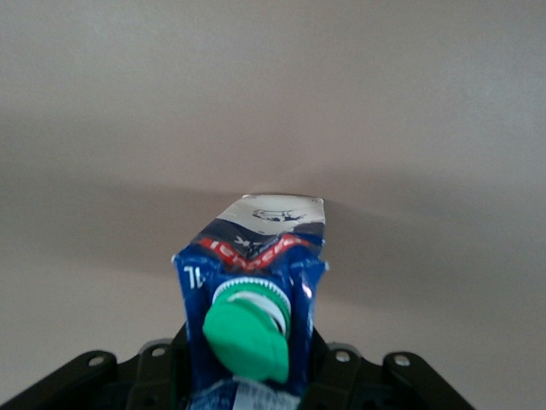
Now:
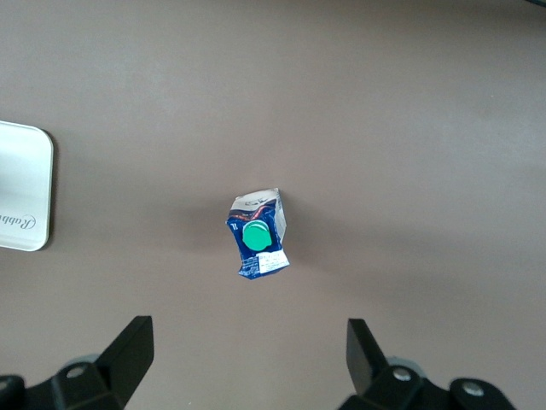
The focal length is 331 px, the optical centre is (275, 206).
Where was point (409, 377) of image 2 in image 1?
on the gripper
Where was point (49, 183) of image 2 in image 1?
out of view
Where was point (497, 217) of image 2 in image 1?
out of view
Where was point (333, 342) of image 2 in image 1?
out of view
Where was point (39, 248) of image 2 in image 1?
out of view
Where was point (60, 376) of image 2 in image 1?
on the gripper
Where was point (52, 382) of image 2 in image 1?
on the gripper
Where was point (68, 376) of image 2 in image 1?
on the gripper
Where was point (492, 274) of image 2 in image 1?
out of view
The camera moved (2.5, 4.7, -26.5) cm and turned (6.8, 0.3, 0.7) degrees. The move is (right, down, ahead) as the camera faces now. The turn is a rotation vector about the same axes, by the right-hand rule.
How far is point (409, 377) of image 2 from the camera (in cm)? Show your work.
Same point in image 1: it moves with the camera, so can't triangulate
Depth by eye ≈ 10.2 cm
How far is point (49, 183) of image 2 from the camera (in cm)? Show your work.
Same point in image 1: out of view, so can't triangulate
Depth by eye ≈ 56.8 cm
